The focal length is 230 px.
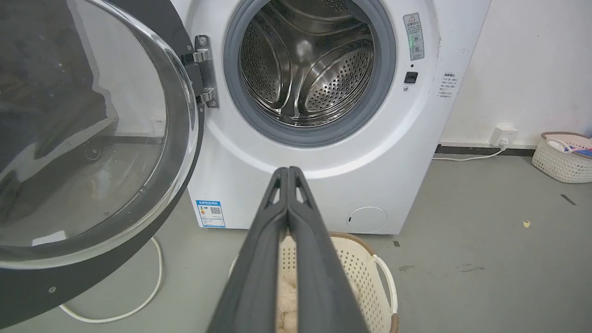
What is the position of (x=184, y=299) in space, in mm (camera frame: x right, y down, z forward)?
(-260, 333, 533)

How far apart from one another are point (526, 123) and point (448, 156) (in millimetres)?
387

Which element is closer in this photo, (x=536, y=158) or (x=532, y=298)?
(x=532, y=298)

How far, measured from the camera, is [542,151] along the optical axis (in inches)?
38.79

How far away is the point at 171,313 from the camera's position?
506 millimetres

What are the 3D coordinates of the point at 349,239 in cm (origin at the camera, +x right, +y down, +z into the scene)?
(12.9, 18.1, 51.7)

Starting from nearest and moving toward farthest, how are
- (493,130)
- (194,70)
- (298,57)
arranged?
(194,70)
(298,57)
(493,130)

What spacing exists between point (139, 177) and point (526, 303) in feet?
2.97

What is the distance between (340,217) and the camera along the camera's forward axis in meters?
0.64

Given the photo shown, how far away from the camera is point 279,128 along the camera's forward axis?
1.738ft

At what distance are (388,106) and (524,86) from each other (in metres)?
0.94

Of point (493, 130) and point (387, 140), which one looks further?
point (493, 130)

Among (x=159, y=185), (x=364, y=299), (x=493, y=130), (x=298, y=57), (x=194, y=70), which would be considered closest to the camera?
(x=159, y=185)

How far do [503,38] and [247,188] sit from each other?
1.11 metres

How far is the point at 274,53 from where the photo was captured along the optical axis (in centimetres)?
75.3

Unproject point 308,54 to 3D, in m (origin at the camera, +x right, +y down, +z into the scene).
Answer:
(0.051, -0.363, 0.767)

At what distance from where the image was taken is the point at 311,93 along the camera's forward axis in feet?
2.74

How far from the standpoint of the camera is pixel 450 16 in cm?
36.7

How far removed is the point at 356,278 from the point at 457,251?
369 millimetres

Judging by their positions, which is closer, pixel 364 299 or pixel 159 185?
pixel 159 185

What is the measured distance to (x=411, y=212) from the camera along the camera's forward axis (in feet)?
2.59

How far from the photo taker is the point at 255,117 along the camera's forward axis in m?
0.50

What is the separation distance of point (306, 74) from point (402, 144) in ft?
1.48
